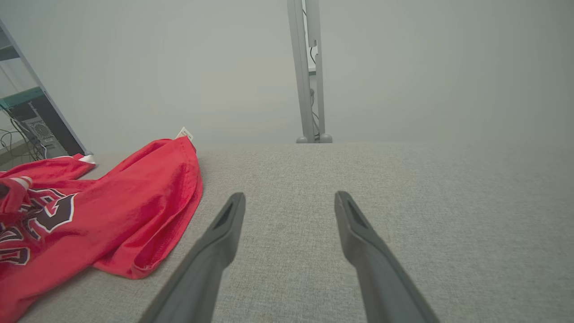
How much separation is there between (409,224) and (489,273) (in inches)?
2.65

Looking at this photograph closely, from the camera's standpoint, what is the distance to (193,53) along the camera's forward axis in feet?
2.064

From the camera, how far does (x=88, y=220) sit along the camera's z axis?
21.7cm

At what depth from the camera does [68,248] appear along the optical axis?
0.674 ft

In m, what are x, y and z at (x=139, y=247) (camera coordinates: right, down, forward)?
(-0.145, 0.068, 0.215)

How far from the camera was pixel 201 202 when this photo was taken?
10.90 inches

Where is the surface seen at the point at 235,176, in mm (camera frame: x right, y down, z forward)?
(-75, -4, 319)

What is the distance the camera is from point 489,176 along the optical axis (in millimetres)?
252

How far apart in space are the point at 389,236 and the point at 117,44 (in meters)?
0.891

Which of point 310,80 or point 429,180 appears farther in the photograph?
point 310,80

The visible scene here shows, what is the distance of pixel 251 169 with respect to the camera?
0.333 metres

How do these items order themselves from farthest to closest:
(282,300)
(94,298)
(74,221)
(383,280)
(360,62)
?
(360,62)
(74,221)
(94,298)
(282,300)
(383,280)

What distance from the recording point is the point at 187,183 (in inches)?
11.07

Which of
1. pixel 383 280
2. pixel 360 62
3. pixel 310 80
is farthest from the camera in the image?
pixel 310 80

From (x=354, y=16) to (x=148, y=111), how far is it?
707 mm

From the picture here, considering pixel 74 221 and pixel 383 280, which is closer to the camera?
pixel 383 280

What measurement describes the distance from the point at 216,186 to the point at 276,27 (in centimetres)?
48.3

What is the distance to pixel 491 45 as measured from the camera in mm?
488

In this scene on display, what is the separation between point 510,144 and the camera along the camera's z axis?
0.309 m

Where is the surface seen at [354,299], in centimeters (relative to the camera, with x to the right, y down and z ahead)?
(5.0, 8.8, 16.0)

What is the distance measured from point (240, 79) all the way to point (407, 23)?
45.0 cm

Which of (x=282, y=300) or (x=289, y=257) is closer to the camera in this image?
(x=282, y=300)

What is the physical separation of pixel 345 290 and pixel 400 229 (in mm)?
84
